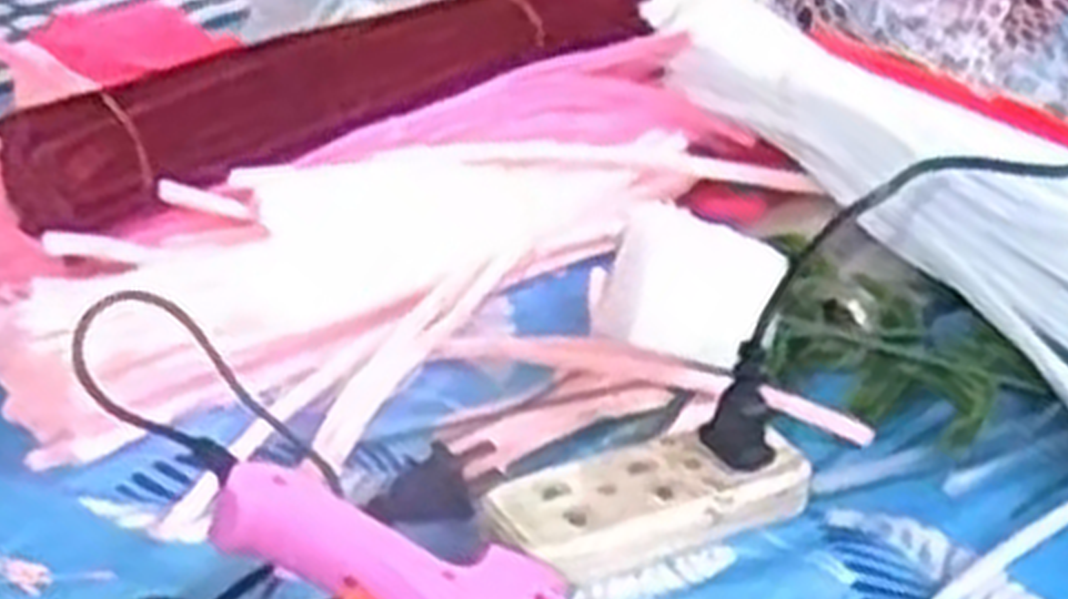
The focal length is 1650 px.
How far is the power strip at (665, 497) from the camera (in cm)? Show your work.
Opposite edges: (499, 542), (803, 455)
Physical size ≈ 10.7 cm
Apparent size = √((803 − 499)² + (542 − 455)²) = 316 px
Distance = focal length × physical size ÷ apparent size = 1650 × 10.7 ÷ 316 = 55.9 cm
